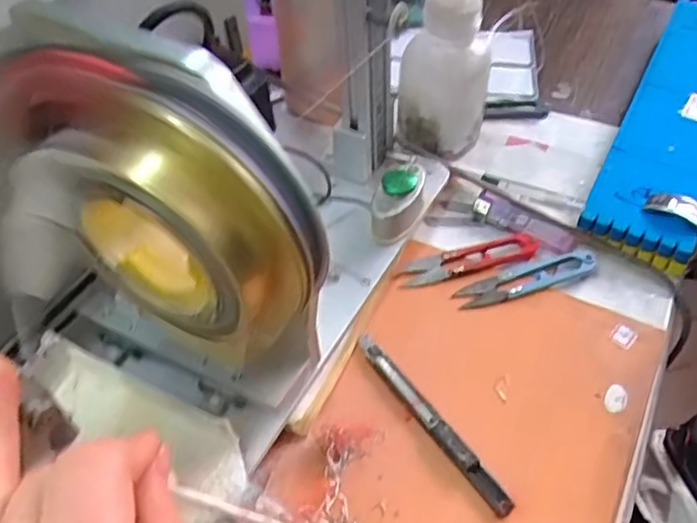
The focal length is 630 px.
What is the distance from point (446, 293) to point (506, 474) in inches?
5.14

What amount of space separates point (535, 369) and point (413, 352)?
7.8 cm

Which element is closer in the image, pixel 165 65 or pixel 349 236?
pixel 165 65

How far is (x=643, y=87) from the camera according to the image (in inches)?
21.06

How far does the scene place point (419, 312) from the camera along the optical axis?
41.1cm

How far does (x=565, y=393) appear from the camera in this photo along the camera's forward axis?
37.3 centimetres

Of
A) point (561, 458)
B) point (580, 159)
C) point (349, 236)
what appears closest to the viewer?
point (561, 458)

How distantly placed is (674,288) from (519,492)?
19.1cm

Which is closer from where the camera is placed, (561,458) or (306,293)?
(306,293)

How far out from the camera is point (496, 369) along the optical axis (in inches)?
15.13

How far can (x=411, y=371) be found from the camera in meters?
0.380

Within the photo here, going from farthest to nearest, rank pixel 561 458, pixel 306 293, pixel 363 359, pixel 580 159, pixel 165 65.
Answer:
pixel 580 159 > pixel 363 359 > pixel 561 458 > pixel 306 293 > pixel 165 65

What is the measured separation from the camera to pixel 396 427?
0.361 metres

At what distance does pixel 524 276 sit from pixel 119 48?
0.289 metres

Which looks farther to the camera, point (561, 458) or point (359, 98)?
point (359, 98)

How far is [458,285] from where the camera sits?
1.397ft

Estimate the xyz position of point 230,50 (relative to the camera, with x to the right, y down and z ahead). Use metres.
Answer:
(-0.084, -0.150, 0.473)

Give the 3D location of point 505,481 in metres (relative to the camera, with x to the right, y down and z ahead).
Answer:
(0.086, 0.120, 0.333)

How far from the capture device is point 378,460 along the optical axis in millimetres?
349

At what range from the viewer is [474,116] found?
49.9 cm

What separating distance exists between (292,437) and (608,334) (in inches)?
8.33

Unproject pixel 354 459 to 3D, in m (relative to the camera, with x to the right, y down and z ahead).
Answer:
(0.003, 0.111, 0.349)

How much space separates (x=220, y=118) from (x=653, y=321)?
315 millimetres
